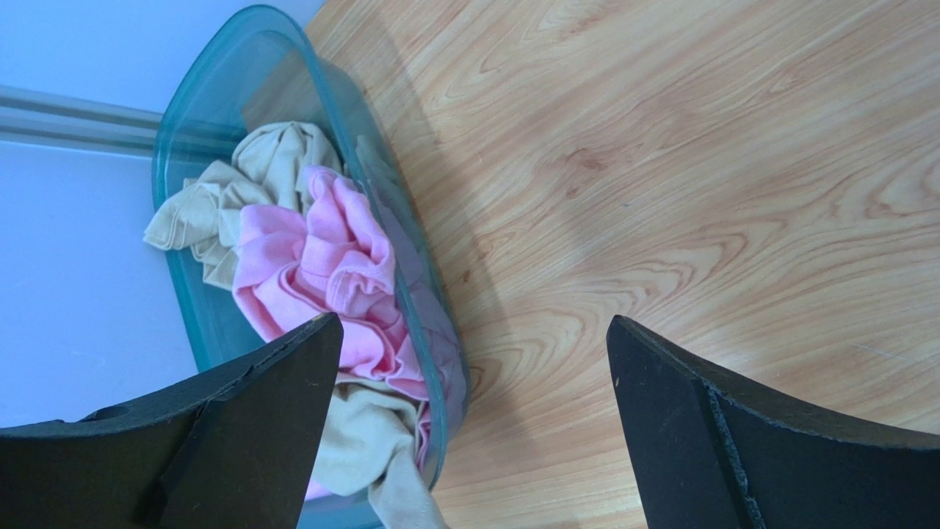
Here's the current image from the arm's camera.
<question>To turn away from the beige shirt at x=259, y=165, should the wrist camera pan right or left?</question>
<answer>right</answer>
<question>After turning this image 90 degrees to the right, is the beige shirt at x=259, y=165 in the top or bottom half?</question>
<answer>top</answer>
